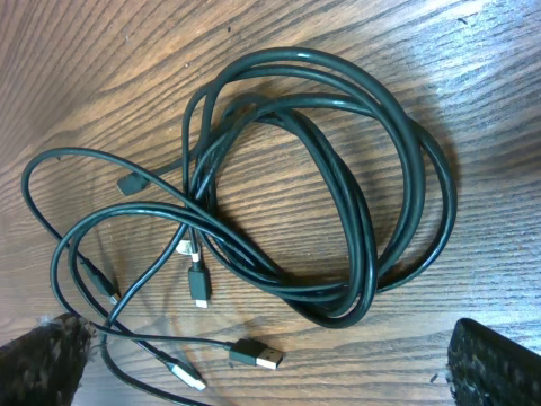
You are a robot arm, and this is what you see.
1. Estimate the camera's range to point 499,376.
~7.6 centimeters
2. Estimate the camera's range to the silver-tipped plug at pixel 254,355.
~21.9 centimeters
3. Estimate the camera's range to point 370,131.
~14.7 centimeters
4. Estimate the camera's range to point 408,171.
~12.1 centimeters
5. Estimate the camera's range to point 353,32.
~13.8 centimeters
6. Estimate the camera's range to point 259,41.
~16.0 centimeters
